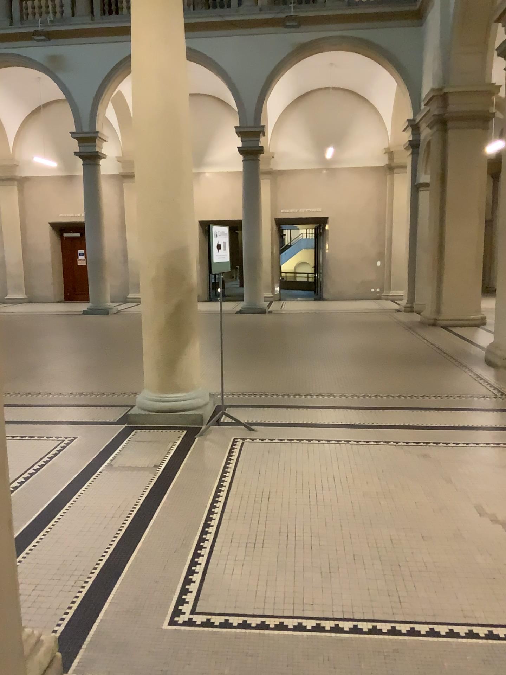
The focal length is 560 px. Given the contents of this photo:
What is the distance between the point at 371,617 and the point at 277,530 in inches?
34.2

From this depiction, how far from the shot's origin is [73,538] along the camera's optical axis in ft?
10.2

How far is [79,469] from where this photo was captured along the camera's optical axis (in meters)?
4.07

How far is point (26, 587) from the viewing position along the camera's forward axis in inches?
104

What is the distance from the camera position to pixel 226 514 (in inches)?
133

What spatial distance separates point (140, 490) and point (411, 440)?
223cm

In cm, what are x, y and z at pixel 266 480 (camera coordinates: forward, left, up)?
(389, -10, -104)

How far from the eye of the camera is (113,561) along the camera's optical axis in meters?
2.88

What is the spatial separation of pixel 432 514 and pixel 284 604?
1.25 m

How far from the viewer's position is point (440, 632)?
7.59 ft

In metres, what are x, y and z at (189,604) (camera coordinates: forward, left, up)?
(2.52, 0.28, -1.23)

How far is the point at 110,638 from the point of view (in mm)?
2312

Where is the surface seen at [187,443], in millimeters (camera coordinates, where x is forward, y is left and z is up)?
(4656, 539, -939)

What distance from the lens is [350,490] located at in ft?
12.1

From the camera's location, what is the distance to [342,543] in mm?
3029
